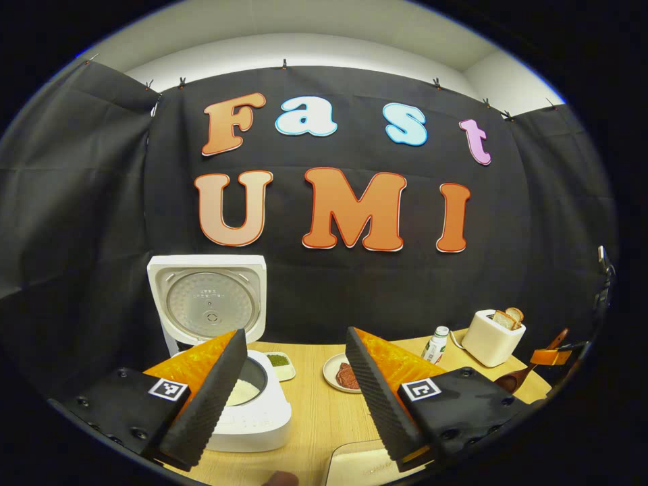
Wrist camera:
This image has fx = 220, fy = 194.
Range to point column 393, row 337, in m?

0.781

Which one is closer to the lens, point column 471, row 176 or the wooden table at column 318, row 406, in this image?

wooden table at column 318, row 406

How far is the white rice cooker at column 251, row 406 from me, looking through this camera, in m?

0.244

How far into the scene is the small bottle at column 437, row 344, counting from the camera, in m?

0.457

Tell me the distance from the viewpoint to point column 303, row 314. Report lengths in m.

0.776

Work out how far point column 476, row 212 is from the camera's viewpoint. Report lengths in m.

0.727

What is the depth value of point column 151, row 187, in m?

0.717

